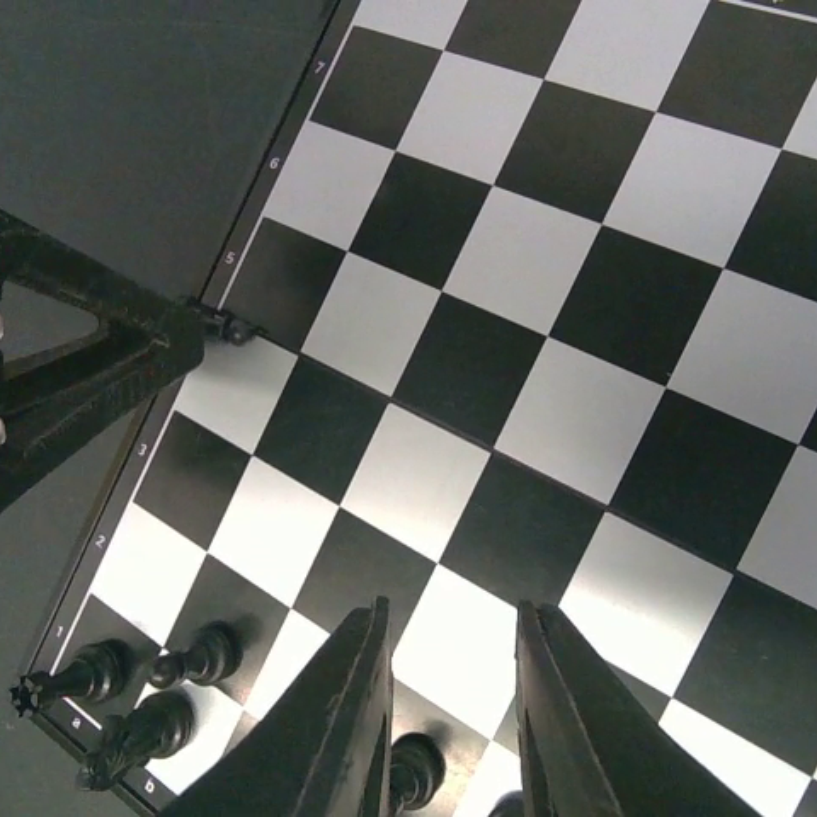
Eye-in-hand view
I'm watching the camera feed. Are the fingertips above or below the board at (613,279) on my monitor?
The fingertips appear below the board at (613,279) in the picture.
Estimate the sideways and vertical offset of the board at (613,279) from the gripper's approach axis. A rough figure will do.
To center the board at (613,279) on the tool axis, the gripper moves 4 cm to the right and 3 cm up.
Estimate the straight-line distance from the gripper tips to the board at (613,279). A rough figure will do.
The fingertips are 11 cm from the board.
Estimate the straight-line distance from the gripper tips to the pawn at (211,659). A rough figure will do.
The fingertips are 11 cm from the pawn at (211,659).
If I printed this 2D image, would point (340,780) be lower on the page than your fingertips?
Yes.
